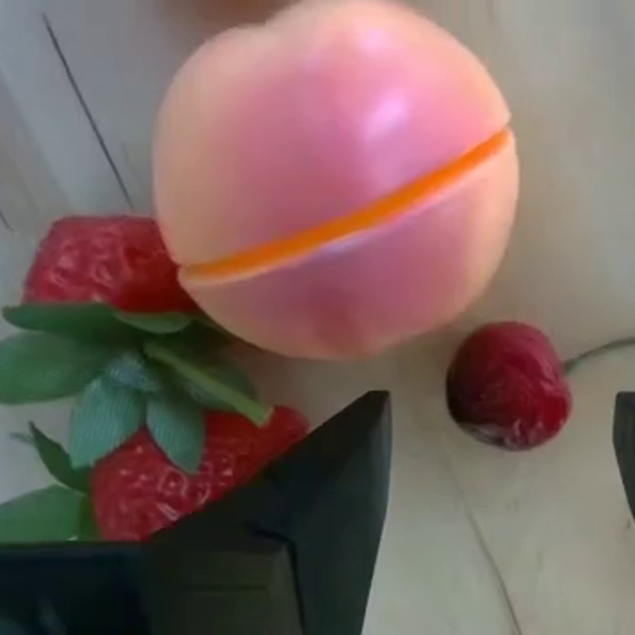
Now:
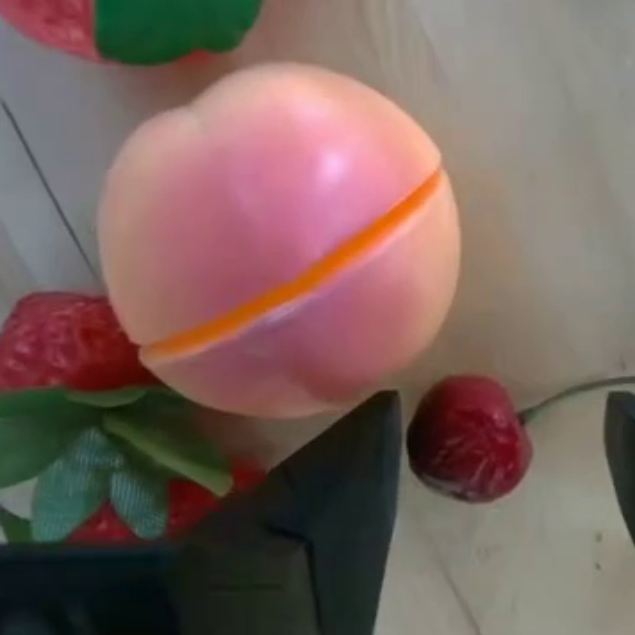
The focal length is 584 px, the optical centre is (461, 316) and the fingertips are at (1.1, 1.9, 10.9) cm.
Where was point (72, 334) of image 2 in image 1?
[116, 251]
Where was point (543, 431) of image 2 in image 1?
[583, 383]
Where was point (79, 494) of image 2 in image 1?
[117, 416]
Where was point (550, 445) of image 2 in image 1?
[588, 397]
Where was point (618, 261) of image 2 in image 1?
out of view
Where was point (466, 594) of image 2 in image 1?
[492, 546]
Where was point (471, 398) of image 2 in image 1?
[514, 345]
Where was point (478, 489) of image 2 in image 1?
[517, 437]
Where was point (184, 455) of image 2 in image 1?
[225, 385]
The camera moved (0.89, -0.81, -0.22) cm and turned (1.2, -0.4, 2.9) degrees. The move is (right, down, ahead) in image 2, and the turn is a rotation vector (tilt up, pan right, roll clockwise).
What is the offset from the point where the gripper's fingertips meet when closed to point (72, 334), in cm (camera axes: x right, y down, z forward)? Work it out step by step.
Same point in image 1: (116, 251)
Lens distortion: small
Corrected for the turn = (116, 251) rotated by (-1.2, 0.4, -2.9) degrees = (120, 281)
Disparity in y = 281 − 334 = -53 px
Pixels from centre = 281 − 316 = -35 px
Depth = (focal length × move down − pixels from centre × move ahead) ÷ disparity = (584 × (-0.81) − (-35) × (-0.22)) ÷ (-53) = (-473.04 − 7.7) ÷ (-53) = -480.74 ÷ (-53) = 9.1 cm
Right of the camera = (x − centre x) × depth ÷ focal length = (72 − 461) × 9.1 ÷ 584 = -6.1 cm
Down from the camera = (y − centre y) × depth ÷ focal length = (334 − 316) × 9.1 ÷ 584 = 0.3 cm
From the fingertips = (right, down, depth) − fingertips = (-6.1, 0.3, 9.1) − (1.1, 1.9, 10.9) = (-7.2, -1.6, -1.8) cm
Would closing now pinch that exact spot? no
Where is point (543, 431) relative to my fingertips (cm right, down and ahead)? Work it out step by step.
Same point in image 1: (583, 383)
Lens distortion: small
Corrected for the turn = (583, 383) rotated by (-1.2, 0.4, -2.9) degrees = (591, 389)
Disparity in x = 591 − 543 = 48 px
Pixels from centre = 591 − 461 = 130 px
Depth = (focal length × move right − pixels from centre × move ahead) ÷ disparity = (584 × 0.89 − 130 × (-0.22)) ÷ 48 = (519.76 − (-28.6)) ÷ 48 = 548.36 ÷ 48 = 11.4 cm
Right of the camera = (x − centre x) × depth ÷ focal length = (543 − 461) × 11.4 ÷ 584 = 1.6 cm
Down from the camera = (y − centre y) × depth ÷ focal length = (431 − 316) × 11.4 ÷ 584 = 2.2 cm
From the fingertips = (right, down, depth) − fingertips = (1.6, 2.2, 11.4) − (1.1, 1.9, 10.9) = (0.5, 0.3, 0.5) cm
Would closing now pinch that exact spot? yes
